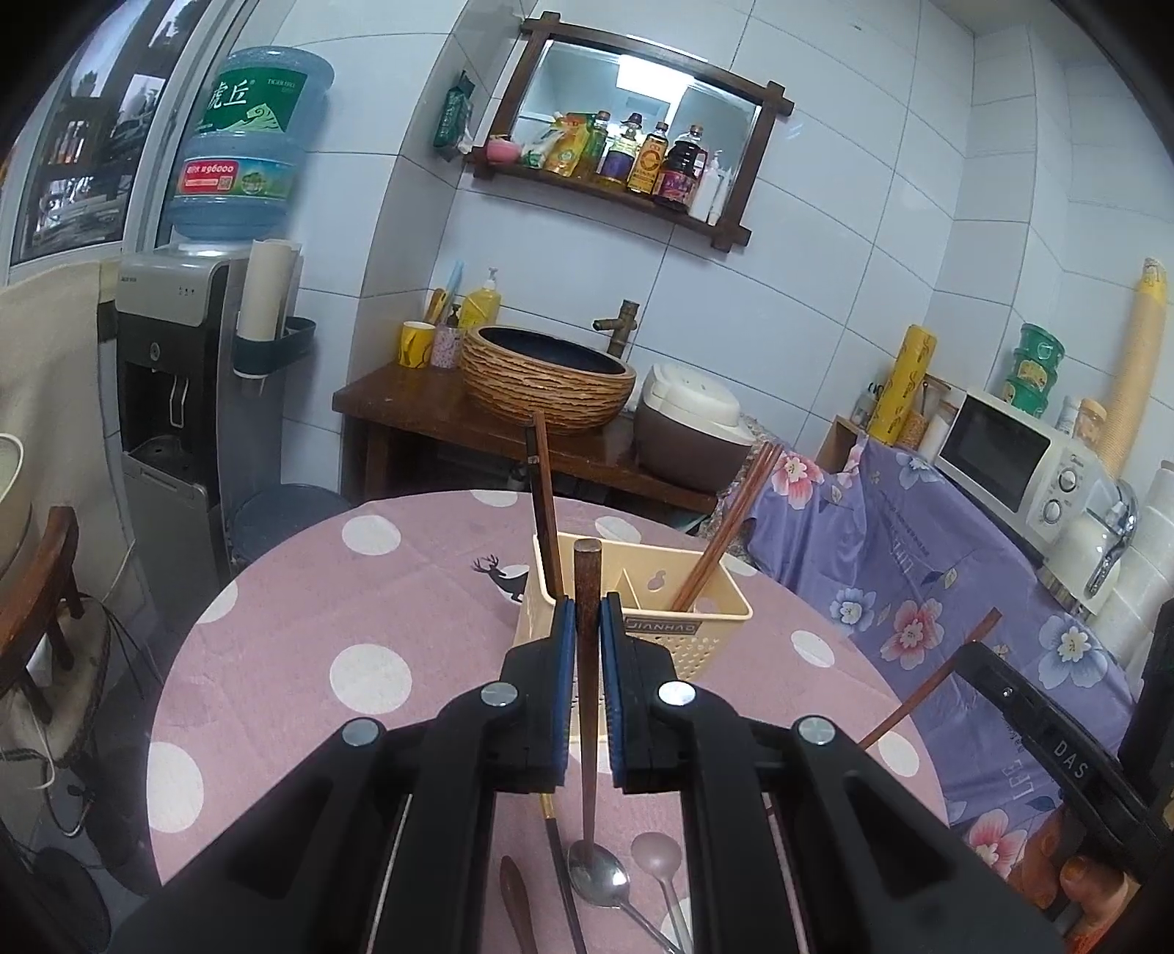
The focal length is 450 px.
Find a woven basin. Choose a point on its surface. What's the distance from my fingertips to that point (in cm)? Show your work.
Where the fingertips would meet: at (587, 610), depth ≈ 13.1 cm
Woven basin: at (515, 372), depth ≈ 80.0 cm
Ahead = object depth − fingertip depth = 80.0 − 13.1 = 66.9 cm
Right of the fingertips ≈ -13.3 cm
Down from the fingertips ≈ -25.6 cm
Distance = √(ahead² + right² + down²) = √(66.9² + (-13.3)² + (-25.6)²) = 72.9 cm
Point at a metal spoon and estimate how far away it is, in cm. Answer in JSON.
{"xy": [596, 869], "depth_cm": 21.3}
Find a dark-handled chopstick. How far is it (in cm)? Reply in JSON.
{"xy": [560, 853], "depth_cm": 22.9}
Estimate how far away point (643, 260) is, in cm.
108.3
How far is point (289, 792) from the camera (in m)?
0.044
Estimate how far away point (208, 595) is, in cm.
71.7
